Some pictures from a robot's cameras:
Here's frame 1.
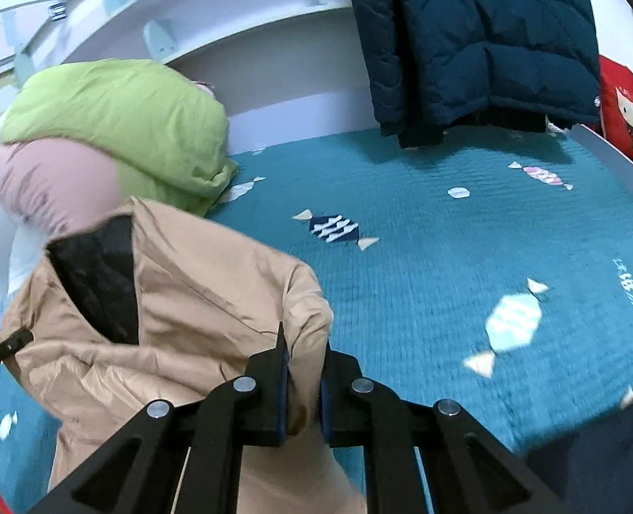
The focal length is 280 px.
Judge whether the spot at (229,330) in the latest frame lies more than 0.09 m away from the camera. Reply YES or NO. YES
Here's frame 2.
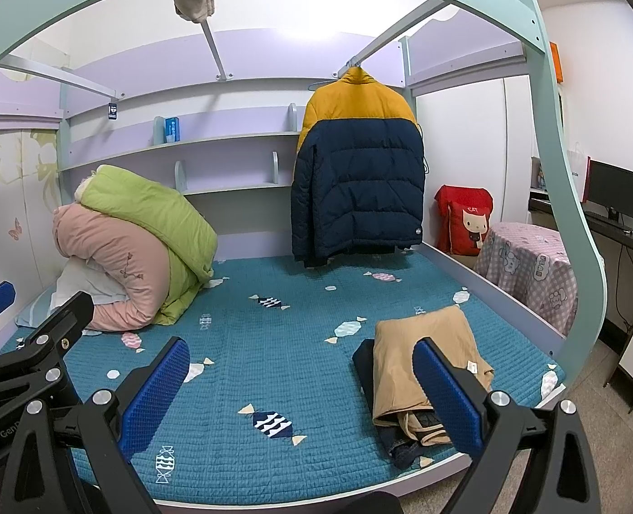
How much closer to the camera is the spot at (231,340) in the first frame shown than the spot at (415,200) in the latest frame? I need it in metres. 0.957 m
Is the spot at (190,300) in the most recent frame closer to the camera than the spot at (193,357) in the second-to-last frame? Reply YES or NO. NO
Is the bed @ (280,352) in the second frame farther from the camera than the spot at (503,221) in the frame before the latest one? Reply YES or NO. YES
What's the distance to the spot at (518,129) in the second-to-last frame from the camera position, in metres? 0.541 m
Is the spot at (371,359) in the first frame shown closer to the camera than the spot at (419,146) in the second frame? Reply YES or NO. YES
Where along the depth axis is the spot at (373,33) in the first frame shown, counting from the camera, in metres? 0.380 m
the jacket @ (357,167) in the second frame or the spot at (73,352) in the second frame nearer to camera the spot at (73,352) in the second frame
